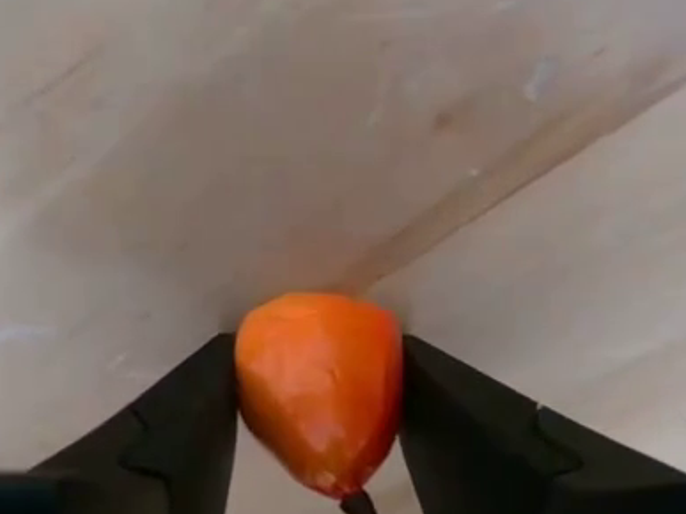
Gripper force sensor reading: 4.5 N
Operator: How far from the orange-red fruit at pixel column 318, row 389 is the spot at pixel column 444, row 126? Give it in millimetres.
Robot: Estimated: 46 mm.
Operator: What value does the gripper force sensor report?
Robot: The gripper force sensor reports 4.5 N.
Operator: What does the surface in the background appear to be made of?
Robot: Possibly wood, pale and smooth
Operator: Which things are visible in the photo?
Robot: Orange-red rounded object, black gripper fingers, pale surface
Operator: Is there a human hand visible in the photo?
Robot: No, there is no human hand visible in the photo.
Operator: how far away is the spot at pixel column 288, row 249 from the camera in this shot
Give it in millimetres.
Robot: The camera is 101 mm from the spot at pixel column 288, row 249.
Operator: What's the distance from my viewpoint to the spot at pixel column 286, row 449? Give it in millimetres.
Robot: Somewhere near 87 mm.
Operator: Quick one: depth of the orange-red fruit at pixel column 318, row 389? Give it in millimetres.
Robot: Its depth is about 85 mm.
